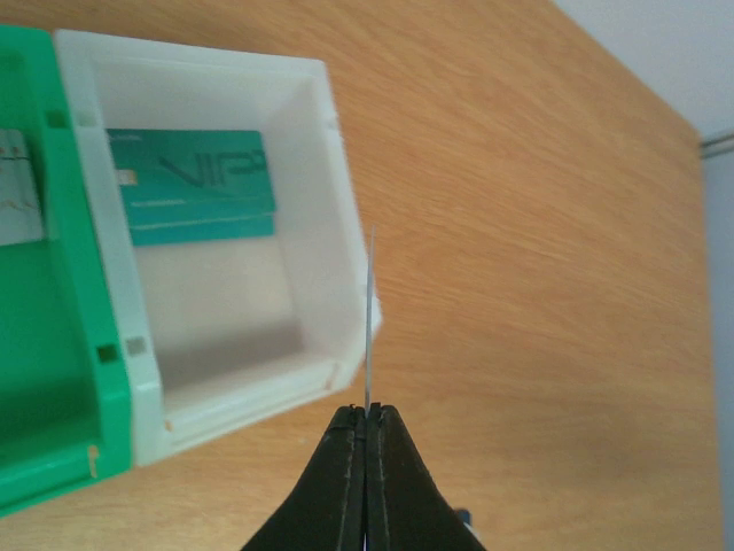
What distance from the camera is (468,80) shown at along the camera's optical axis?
1.387 feet

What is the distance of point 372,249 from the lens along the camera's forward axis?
333mm

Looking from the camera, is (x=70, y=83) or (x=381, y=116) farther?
(x=381, y=116)

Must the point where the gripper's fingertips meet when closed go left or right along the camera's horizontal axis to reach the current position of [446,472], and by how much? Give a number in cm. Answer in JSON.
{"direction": "right", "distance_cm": 6.4}

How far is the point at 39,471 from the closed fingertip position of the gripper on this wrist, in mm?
154

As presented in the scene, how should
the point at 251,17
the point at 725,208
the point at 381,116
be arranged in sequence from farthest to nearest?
1. the point at 725,208
2. the point at 381,116
3. the point at 251,17

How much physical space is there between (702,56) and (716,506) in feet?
1.95

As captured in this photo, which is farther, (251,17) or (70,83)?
(251,17)

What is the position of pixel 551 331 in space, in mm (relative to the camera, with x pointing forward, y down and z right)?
(444, 58, 186)

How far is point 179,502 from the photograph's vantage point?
24.2 centimetres

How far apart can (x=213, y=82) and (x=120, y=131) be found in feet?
0.22

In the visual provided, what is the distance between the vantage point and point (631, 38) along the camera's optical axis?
1.868 feet

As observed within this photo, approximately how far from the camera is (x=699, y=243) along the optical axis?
679 mm

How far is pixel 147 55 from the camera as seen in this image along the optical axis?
0.615 ft

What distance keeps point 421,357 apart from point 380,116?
0.19 metres

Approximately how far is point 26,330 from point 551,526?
43.6 cm

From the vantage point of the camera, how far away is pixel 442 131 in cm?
39.3

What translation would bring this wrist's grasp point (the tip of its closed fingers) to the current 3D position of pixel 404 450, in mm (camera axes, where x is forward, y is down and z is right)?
(-23, -5, 6)

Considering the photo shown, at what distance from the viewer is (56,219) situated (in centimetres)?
16.4

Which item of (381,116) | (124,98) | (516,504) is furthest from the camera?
(516,504)

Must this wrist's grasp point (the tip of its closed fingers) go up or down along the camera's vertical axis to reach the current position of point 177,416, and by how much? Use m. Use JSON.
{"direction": "down", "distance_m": 0.032}

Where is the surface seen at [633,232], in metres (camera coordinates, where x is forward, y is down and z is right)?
(0.566, -0.050, 0.344)

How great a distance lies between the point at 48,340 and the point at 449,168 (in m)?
0.31

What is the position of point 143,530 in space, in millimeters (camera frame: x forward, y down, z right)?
(230, 134, -114)

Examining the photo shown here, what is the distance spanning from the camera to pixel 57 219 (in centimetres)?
16.4

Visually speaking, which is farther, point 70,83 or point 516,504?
point 516,504

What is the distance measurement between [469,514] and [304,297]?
22.5 centimetres
